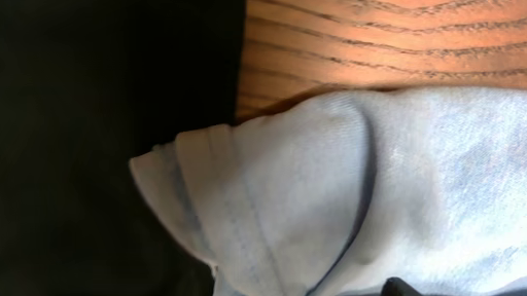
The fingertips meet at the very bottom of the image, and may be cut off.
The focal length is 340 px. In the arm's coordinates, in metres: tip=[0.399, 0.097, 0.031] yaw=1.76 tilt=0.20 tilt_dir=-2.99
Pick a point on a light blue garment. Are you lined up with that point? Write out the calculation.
Light blue garment: at (442, 187)
Going straight down, the gripper lands at: (288, 256)
Gap right in the picture ~ 0.051 m
Gap up in the picture ~ 0.024 m
Picture right, in the arm's axes = (cos(yaw), sin(yaw)) = (cos(1.76), sin(1.76)) = (-0.188, 0.982)
Picture up, in the arm's axes = (-sin(yaw), cos(yaw)) = (-0.982, -0.188)
Move = gap right * picture right + gap up * picture up = 0.051 * (-0.188, 0.982) + 0.024 * (-0.982, -0.188) = (-0.033, 0.046) m
Goal = tip + move = (0.399, 0.097) + (-0.033, 0.046) = (0.366, 0.143) m
Length of the move = sqrt((-0.033)**2 + 0.046**2) = 0.057 m
Lined up (within 0.02 m)? 0.057 >= 0.02, so no
